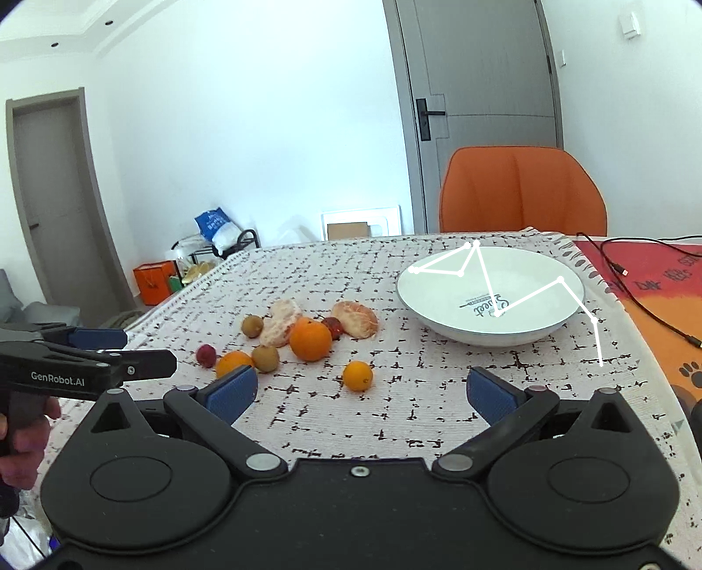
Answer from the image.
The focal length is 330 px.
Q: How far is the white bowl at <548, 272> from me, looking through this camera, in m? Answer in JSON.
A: {"result_m": 0.34}
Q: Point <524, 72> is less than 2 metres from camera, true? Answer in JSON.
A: {"result": true}
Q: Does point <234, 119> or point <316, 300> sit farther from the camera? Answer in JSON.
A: {"result": "point <234, 119>"}
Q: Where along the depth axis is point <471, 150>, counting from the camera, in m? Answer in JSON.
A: {"result_m": 0.79}
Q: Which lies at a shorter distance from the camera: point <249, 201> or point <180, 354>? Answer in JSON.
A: {"result": "point <180, 354>"}
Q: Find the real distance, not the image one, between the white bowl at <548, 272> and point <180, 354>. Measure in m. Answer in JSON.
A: {"result_m": 0.45}
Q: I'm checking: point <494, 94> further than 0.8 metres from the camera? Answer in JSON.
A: {"result": true}
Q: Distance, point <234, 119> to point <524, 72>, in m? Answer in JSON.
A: {"result_m": 1.72}
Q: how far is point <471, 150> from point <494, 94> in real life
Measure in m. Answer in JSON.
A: {"result_m": 0.98}
